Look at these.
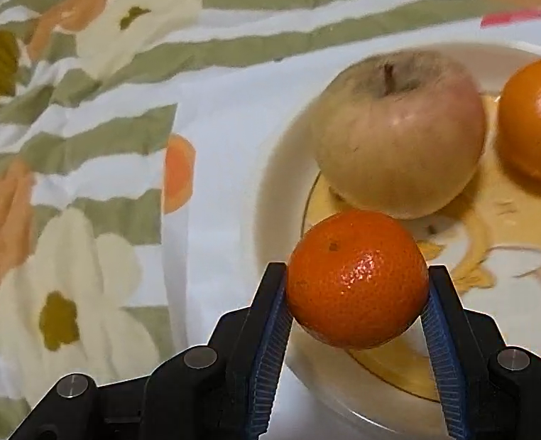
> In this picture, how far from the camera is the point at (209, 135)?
roughly 25.8 cm
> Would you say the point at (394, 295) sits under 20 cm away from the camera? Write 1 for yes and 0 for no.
1
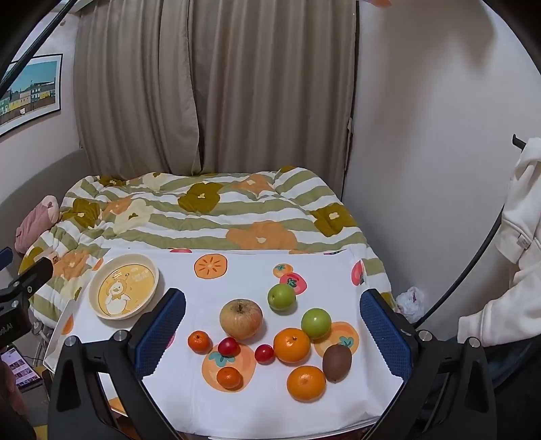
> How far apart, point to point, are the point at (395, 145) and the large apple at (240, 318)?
roughly 100.8 cm
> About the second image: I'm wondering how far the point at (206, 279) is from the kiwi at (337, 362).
roughly 31.7 cm
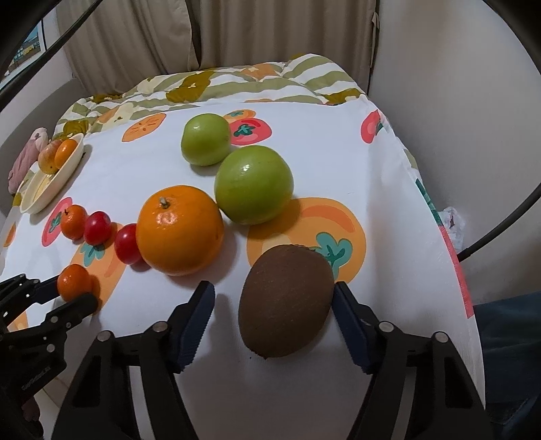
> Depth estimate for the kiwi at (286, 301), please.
roughly 9.3 cm
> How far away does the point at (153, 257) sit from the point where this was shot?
roughly 11.0 cm
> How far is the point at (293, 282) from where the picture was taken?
roughly 9.7 cm
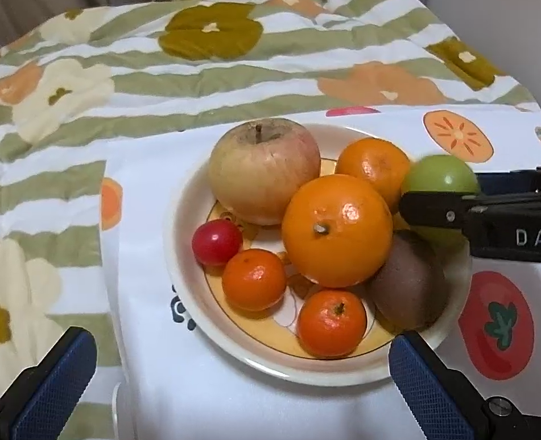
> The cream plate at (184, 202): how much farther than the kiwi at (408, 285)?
roughly 4.2 cm
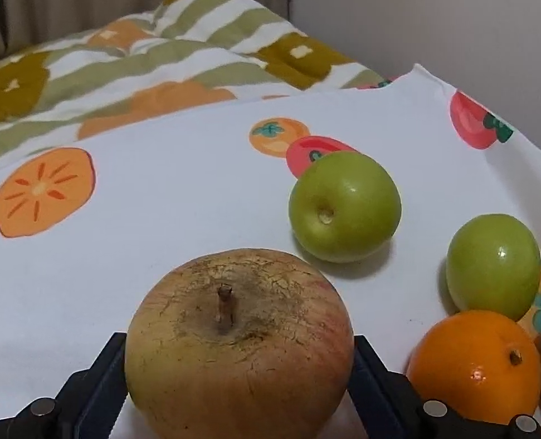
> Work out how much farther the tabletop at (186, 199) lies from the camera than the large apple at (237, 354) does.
roughly 11.6 cm
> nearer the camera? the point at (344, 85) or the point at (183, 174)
the point at (183, 174)
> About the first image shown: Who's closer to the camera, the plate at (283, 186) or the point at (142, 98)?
the plate at (283, 186)
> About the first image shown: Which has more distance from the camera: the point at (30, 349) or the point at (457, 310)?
the point at (30, 349)
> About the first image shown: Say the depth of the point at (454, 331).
roughly 8.6 cm
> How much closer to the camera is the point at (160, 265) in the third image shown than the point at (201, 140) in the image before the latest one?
20.0 cm
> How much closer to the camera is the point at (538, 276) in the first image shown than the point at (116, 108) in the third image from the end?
57.2 cm
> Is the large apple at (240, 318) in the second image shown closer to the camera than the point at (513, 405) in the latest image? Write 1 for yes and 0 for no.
0
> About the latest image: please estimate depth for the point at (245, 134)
roughly 23.9 cm
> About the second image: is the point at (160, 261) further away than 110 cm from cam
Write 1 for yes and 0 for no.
0
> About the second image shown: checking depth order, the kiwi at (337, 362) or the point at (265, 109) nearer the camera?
the kiwi at (337, 362)
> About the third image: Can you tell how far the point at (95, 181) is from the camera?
roughly 20.4 cm
